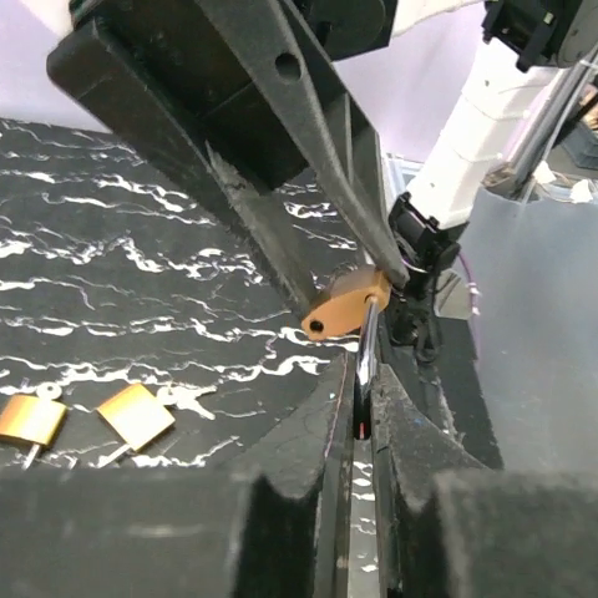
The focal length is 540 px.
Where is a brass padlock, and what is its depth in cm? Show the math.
Position in the image: (340, 308)
Edge pixels: (307, 333), (383, 275)
Span in the image = sqrt((383 - 307)^2 + (333 - 275)^2) = 96 px
Physical span ≈ 3.3 cm
Distance from the camera = focal length * physical span / span in the image = 540 * 3.3 / 96 = 18.6 cm
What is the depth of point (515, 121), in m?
0.51
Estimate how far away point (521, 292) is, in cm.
79.2
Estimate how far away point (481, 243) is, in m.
0.84
